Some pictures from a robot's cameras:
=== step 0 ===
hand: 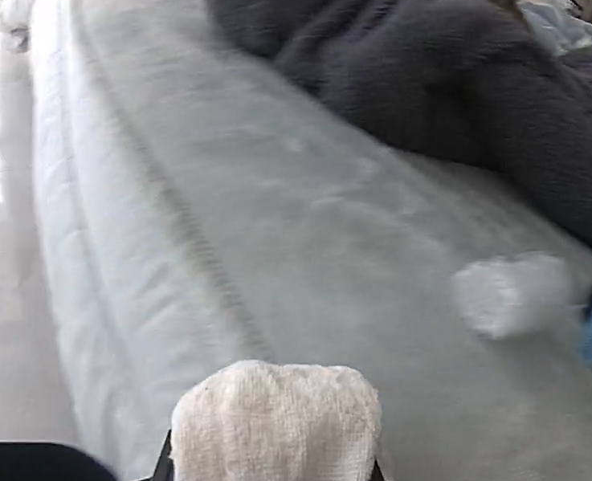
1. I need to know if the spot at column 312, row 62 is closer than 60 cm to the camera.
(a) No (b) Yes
b
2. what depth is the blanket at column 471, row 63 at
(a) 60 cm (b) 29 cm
b
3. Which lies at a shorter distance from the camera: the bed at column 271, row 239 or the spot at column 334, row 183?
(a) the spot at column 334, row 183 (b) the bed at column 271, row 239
b
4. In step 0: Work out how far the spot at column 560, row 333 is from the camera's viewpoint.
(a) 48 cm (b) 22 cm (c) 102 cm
b
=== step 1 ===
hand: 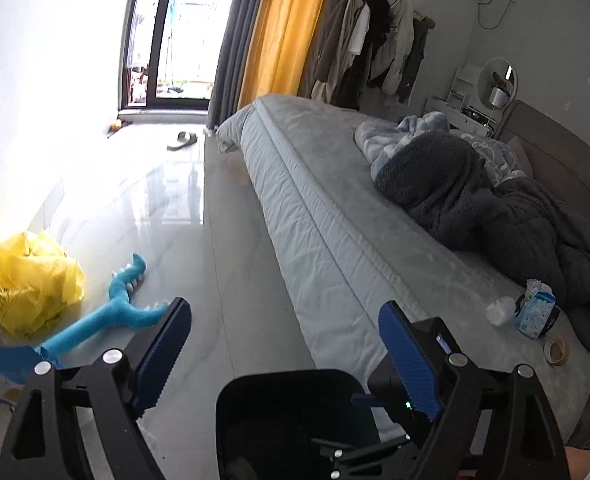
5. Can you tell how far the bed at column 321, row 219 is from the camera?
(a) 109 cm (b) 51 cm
b
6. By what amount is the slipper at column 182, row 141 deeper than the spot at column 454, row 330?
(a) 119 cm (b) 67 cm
a
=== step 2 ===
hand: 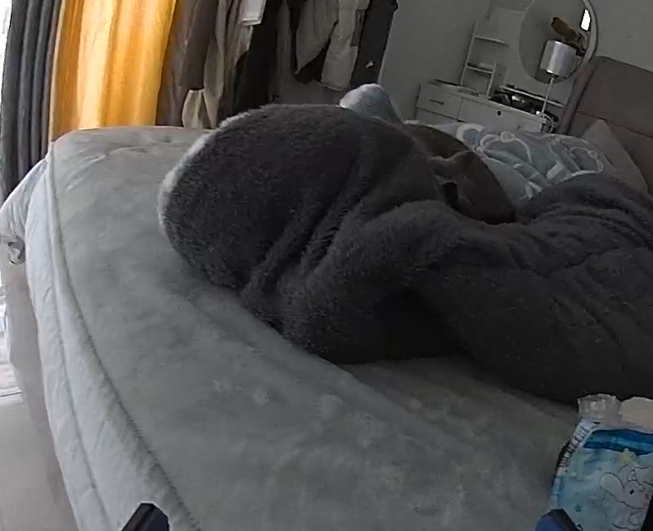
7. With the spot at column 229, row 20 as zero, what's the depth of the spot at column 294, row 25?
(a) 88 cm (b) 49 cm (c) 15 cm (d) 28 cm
d
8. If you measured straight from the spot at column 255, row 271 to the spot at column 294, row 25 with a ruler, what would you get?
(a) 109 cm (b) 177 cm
b
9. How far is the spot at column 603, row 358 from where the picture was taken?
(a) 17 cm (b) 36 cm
b
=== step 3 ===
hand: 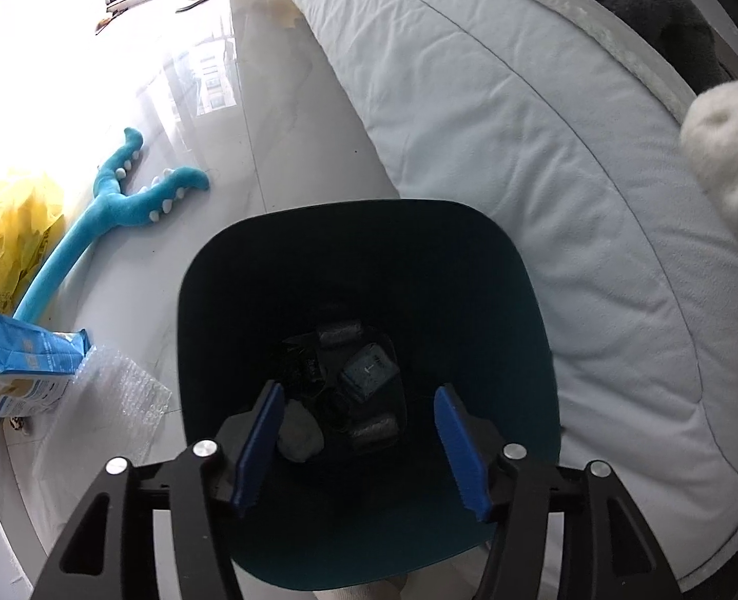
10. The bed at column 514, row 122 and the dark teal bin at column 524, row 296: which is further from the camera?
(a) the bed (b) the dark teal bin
b
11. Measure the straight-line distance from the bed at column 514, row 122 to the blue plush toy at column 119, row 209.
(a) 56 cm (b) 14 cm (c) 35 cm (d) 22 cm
a
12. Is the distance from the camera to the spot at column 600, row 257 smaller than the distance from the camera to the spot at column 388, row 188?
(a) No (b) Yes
b
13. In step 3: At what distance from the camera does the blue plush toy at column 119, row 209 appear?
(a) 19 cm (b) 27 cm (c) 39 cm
c
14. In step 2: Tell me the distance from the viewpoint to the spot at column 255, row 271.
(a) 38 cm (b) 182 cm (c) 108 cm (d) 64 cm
a
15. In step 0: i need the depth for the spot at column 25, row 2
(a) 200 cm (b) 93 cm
b
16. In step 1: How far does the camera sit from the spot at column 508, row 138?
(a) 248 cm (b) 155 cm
b
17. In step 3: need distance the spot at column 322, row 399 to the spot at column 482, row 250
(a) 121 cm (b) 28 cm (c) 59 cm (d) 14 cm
b
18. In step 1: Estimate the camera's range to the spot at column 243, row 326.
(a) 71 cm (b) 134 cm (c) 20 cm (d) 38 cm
a
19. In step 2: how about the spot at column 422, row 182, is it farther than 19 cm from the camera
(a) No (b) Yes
b
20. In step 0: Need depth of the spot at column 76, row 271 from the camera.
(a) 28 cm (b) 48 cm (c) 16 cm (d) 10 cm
a
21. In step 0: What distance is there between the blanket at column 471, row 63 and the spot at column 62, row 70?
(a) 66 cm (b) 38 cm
b
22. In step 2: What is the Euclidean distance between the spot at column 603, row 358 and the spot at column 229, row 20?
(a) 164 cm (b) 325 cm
a
